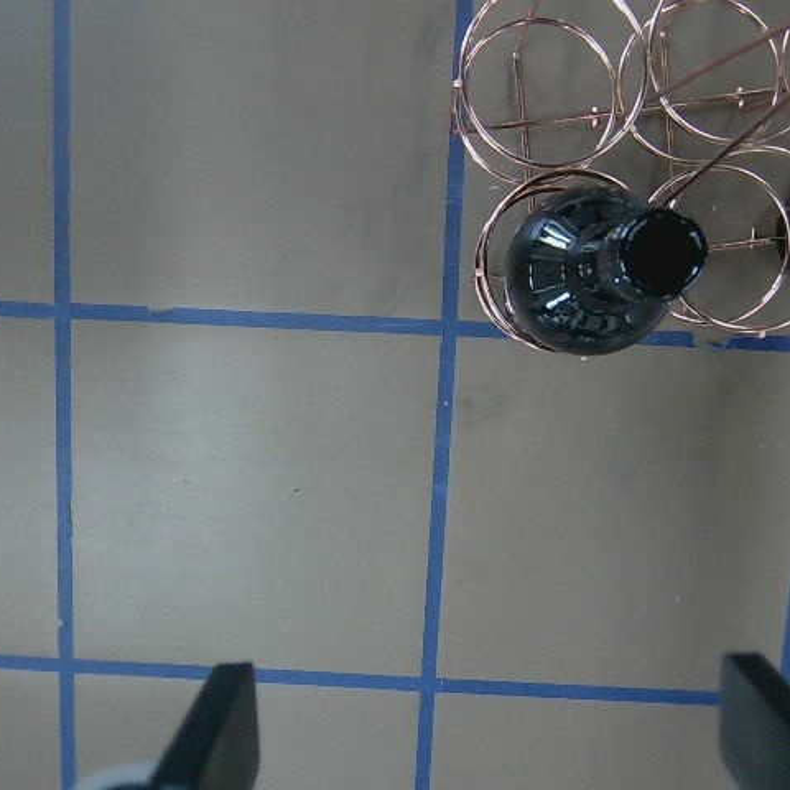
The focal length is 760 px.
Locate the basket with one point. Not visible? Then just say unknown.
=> (x=555, y=81)
